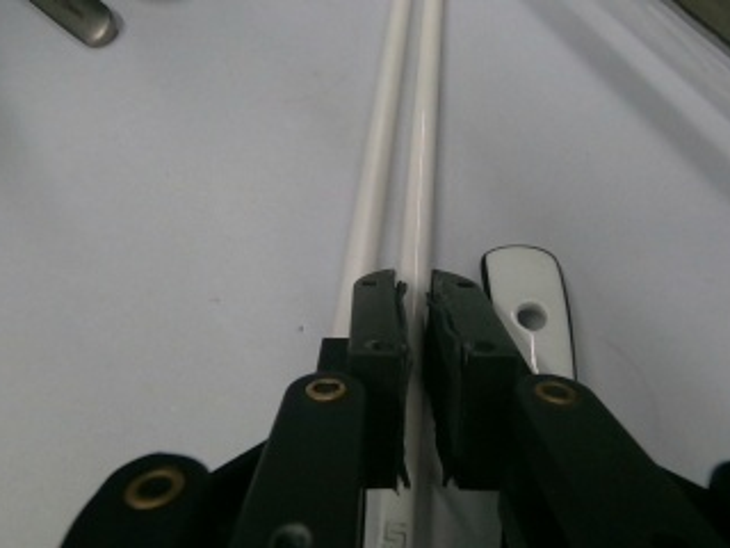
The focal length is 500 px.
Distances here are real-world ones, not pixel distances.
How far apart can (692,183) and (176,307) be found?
12.9cm

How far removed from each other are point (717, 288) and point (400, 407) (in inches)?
3.37

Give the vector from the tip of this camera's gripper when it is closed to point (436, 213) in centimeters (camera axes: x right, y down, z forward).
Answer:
(1.0, -2.1, 1.0)

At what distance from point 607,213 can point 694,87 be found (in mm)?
45

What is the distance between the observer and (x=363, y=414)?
0.06m

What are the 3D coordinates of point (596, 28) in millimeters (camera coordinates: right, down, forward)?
(65, -68, 138)

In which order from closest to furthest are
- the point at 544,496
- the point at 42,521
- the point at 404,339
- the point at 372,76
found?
the point at 544,496
the point at 404,339
the point at 42,521
the point at 372,76

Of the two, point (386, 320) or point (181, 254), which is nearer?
point (386, 320)

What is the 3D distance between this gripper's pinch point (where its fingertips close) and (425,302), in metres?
0.02

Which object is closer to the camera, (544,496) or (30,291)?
(544,496)

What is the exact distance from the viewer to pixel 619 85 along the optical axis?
0.430 ft

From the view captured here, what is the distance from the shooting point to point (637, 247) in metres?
0.12

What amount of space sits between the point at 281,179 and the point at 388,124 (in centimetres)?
3.2

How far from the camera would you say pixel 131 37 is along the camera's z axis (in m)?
0.15

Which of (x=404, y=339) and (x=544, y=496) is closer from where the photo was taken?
(x=544, y=496)

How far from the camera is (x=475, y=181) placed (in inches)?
4.91

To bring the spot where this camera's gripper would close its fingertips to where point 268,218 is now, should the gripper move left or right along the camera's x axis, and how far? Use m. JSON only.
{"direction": "left", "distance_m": 0.033}

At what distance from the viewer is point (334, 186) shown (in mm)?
127

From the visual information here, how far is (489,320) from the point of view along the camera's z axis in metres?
0.08

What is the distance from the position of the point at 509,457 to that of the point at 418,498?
21 millimetres

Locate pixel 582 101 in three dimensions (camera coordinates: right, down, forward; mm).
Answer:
(57, -45, 130)

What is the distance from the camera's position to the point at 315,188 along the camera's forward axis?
0.13m

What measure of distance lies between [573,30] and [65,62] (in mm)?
149

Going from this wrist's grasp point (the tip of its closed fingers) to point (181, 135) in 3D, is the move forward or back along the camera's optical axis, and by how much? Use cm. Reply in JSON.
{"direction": "forward", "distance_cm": 2.3}

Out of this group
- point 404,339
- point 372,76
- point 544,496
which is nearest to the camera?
point 544,496

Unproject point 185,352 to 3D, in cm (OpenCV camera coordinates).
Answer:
(-4.2, 1.8, 11.5)

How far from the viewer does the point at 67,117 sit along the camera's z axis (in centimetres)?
14.1
